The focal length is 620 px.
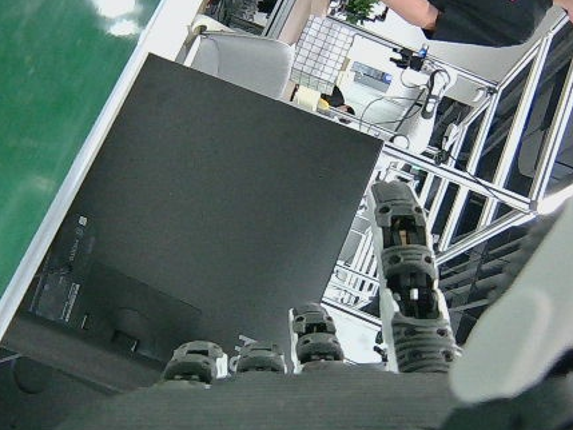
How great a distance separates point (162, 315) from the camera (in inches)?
23.11

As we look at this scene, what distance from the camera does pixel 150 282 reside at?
1.931ft

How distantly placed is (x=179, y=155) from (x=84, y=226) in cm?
11.9

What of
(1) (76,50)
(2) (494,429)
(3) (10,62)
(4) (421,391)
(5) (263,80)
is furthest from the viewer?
(5) (263,80)

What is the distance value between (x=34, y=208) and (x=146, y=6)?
0.09 metres

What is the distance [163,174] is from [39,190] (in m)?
0.37

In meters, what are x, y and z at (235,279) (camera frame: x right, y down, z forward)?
(-0.047, 0.060, 0.573)

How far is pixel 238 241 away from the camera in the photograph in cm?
57.1

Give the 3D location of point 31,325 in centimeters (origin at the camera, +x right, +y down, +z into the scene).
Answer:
(-21.6, 9.4, 52.2)

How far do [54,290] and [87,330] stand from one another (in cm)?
5.3

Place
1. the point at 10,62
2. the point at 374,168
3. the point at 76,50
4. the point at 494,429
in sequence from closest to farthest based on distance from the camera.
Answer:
1. the point at 494,429
2. the point at 10,62
3. the point at 76,50
4. the point at 374,168

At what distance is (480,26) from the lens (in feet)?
4.92

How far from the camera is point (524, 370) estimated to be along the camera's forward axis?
0.231 ft

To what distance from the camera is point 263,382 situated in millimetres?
98

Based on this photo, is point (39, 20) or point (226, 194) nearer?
point (39, 20)

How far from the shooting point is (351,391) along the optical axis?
0.09 metres

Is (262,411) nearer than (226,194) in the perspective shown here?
Yes

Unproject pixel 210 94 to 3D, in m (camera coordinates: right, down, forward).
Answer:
(-0.071, -0.112, 0.574)

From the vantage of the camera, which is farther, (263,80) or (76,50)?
(263,80)

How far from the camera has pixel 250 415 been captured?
0.09 m

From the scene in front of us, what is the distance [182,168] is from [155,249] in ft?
0.26

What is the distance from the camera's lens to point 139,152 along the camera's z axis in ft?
1.92

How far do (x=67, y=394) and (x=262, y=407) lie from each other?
58.9 centimetres
